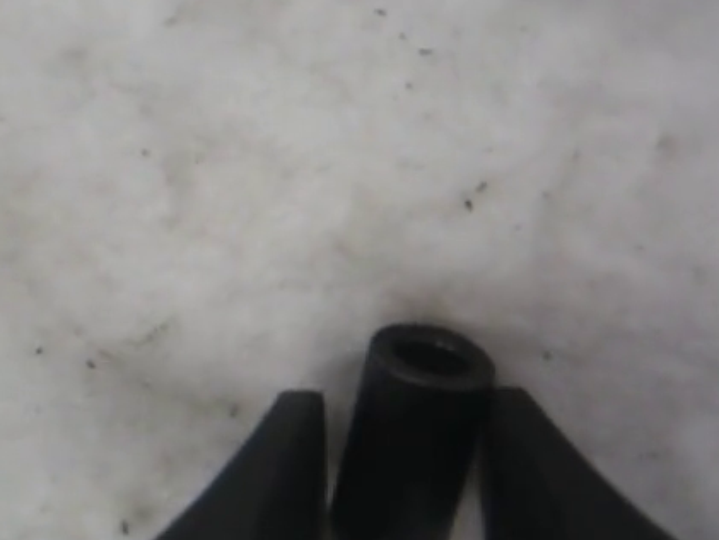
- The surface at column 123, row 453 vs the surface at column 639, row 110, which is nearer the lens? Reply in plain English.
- Between the surface at column 123, row 453 and the surface at column 639, row 110, the one closer to the camera is the surface at column 639, row 110.
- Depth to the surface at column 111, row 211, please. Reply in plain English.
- Looking through the camera, the surface at column 111, row 211 is about 12.4 centimetres away.
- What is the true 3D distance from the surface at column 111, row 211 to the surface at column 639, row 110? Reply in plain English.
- As the crow flies, the surface at column 111, row 211 to the surface at column 639, row 110 is 7.6 centimetres.
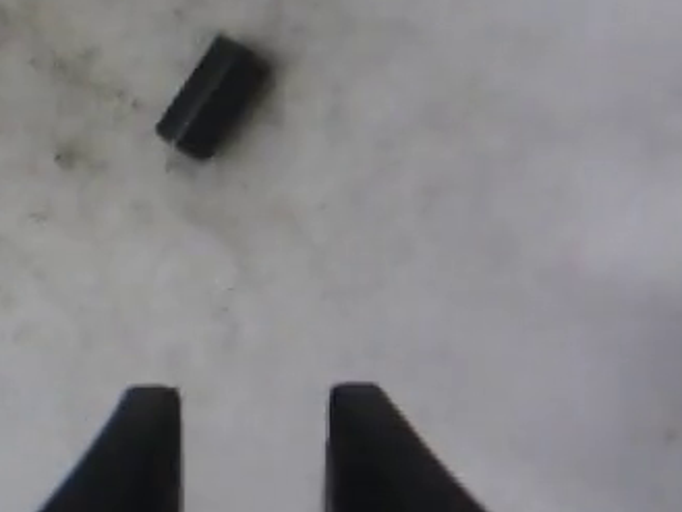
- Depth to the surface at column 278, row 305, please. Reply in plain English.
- Looking through the camera, the surface at column 278, row 305 is about 28.0 centimetres away.
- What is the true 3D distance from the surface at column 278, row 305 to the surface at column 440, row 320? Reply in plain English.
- As the crow flies, the surface at column 278, row 305 to the surface at column 440, row 320 is 4.4 centimetres.
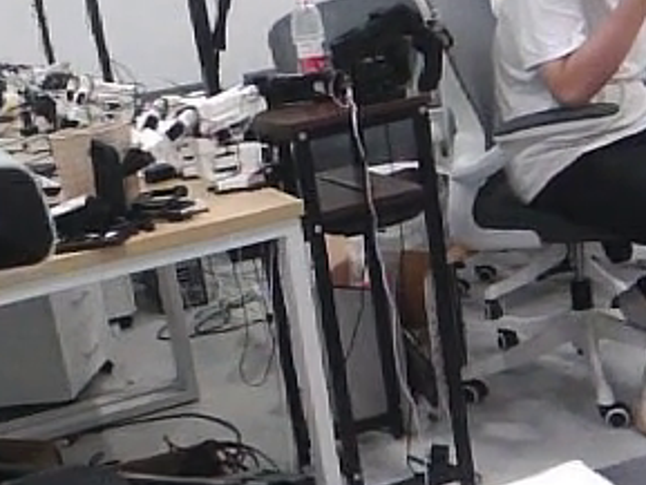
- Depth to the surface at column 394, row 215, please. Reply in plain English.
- Looking through the camera, the surface at column 394, row 215 is about 218.7 centimetres away.
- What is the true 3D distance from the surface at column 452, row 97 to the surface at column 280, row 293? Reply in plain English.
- As the crow flies, the surface at column 452, row 97 to the surface at column 280, row 293 is 61.2 centimetres.
